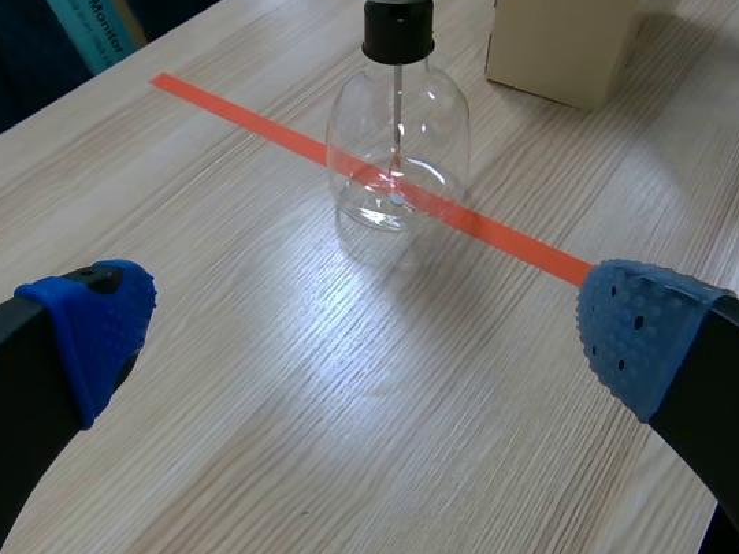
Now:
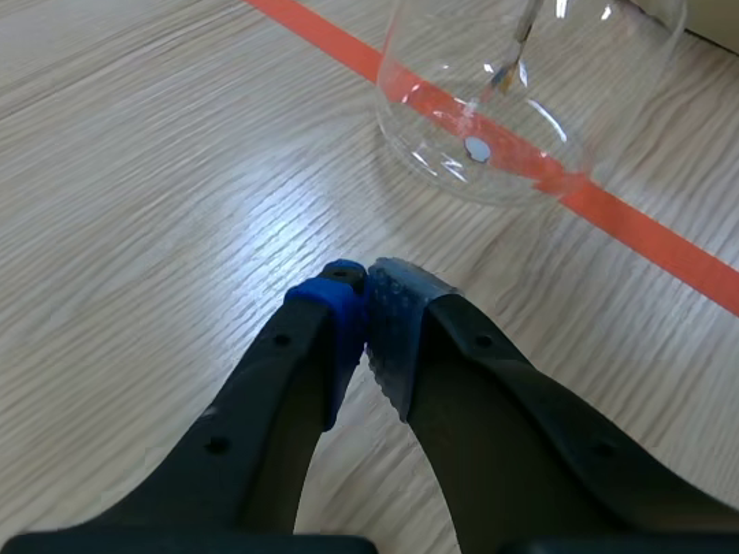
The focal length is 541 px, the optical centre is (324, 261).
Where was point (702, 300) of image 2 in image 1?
[524, 264]
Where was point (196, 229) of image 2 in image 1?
[242, 271]
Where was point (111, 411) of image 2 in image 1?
[214, 363]
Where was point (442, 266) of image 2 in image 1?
[375, 270]
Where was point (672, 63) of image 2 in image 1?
[523, 121]
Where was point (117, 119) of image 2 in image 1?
[191, 219]
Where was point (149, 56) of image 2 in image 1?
[203, 179]
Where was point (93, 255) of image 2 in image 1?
[192, 293]
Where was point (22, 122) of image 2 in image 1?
[141, 230]
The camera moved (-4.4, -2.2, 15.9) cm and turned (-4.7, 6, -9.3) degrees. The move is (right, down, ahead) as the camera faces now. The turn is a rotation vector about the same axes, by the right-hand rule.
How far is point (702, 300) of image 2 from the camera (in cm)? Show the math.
Match in image 1: (524, 264)
Lens distortion: small
With the camera's turn undone = (524, 264) rotated by (4.7, -6, 9.3) degrees = (463, 247)
Disparity in x = 463 - 702 = -239 px
Pixels from centre = 463 - 324 = 139 px
Depth = (focal length * move right - pixels from centre * move ahead) / disparity = (541 * (-4.4) - 139 * 15.9) / (-239) = (-2380.4 - 2210.1) / (-239) = -4590.5 / (-239) = 19.2 cm
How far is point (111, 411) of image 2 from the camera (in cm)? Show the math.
Match in image 1: (214, 363)
Lens distortion: small
With the camera's turn undone = (214, 363) rotated by (4.7, -6, 9.3) degrees = (143, 296)
Disparity in y = 296 - 411 = -115 px
Pixels from centre = 296 - 261 = 35 px
Depth = (focal length * move down - pixels from centre * move ahead) / disparity = (541 * (-2.2) - 35 * 15.9) / (-115) = (-1190.2 - 556.5) / (-115) = -1746.7 / (-115) = 15.2 cm
